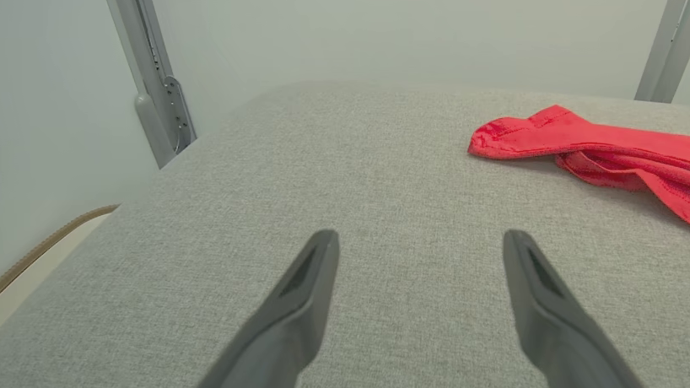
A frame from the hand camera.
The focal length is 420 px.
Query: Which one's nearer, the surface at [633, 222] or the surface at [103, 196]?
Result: The surface at [633, 222]
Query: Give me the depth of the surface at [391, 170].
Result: 34.0 centimeters
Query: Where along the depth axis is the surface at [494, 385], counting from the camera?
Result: 19.4 centimeters
